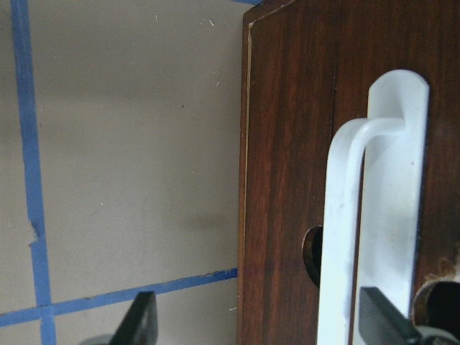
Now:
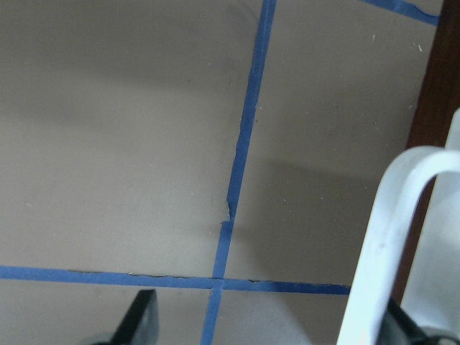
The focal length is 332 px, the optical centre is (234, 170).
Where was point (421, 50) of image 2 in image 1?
[214, 25]
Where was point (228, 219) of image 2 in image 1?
[36, 239]
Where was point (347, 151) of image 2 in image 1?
[161, 139]
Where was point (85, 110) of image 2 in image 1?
out of view
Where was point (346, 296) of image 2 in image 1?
[204, 286]
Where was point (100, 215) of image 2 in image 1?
out of view
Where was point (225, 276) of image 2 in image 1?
[53, 301]
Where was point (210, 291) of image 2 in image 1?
[39, 321]
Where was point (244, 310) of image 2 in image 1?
[89, 331]
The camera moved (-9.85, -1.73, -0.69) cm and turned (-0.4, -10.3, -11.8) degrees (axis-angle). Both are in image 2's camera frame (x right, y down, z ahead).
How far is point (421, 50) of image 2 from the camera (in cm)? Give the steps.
Match in image 1: (214, 25)
Lens distortion: small
Corrected for the turn = (214, 25) rotated by (0.4, 10.3, 11.8) degrees = (304, 25)
Disparity in x = 304 − 421 = -117 px
Pixels from centre = 304 − 234 = 70 px
Depth = (focal length × move right − pixels from centre × move ahead) / disparity = (332 × (-9.85) − 70 × (-0.69)) / (-117) = (-3270.2 − (-48.3)) / (-117) = -3221.9 / (-117) = 27.5 cm
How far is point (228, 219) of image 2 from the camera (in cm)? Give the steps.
Match in image 1: (36, 239)
Lens distortion: small
Corrected for the turn = (36, 239) rotated by (0.4, 10.3, 11.8) degrees = (101, 198)
Disparity in x = 101 − 228 = -127 px
Pixels from centre = 101 − 234 = -133 px
Depth = (focal length × move right − pixels from centre × move ahead) / disparity = (332 × (-9.85) − (-133) × (-0.69)) / (-127) = (-3270.2 − 91.77) / (-127) = -3361.97 / (-127) = 26.5 cm
